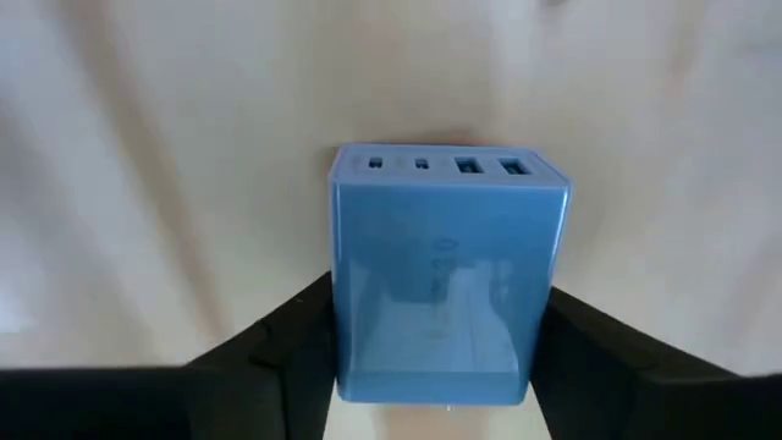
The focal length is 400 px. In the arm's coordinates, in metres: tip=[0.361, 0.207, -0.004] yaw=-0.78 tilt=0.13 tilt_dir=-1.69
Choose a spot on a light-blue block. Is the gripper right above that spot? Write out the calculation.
Light-blue block: pixel (449, 213)
Going straight down, the gripper lands at: (430, 291)
Offset right in the image ≈ -0.003 m
Offset up in the image ≈ 0.035 m
Image right, in the arm's axes = (cos(yaw), sin(yaw)) = (cos(-0.78), sin(-0.78)) = (0.711, -0.703)
Image up, in the arm's axes = (-sin(yaw), cos(yaw)) = (0.703, 0.711)
Move = offset right × image right + offset up × image up = -0.003 × (0.711, -0.703) + 0.035 × (0.703, 0.711) = (0.022, 0.027) m
New position = tip + move = (0.361, 0.207) + (0.022, 0.027) = (0.383, 0.234) m
Length of the move = √(0.022² + 0.027²) = 0.035 m
Lined up (within 0.02 m)? 0.035 ≥ 0.02, so no
